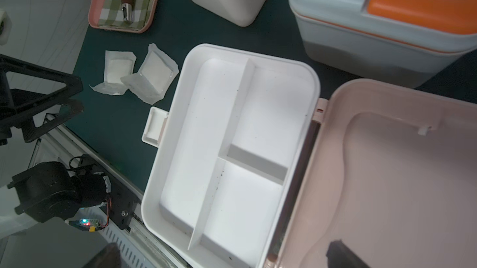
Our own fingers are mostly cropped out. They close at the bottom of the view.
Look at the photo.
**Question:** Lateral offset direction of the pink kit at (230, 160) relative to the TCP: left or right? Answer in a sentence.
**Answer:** To reach the pink kit at (230, 160), the hand has to go right.

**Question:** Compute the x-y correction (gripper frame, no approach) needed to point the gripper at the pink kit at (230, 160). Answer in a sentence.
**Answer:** The alignment correction needed for the pink kit at (230, 160) in the gripper frame is 11 mm right and 50 mm down.

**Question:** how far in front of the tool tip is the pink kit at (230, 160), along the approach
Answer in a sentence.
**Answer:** The fingertips would come level with the pink kit at (230, 160) after a forward move of 147 mm.

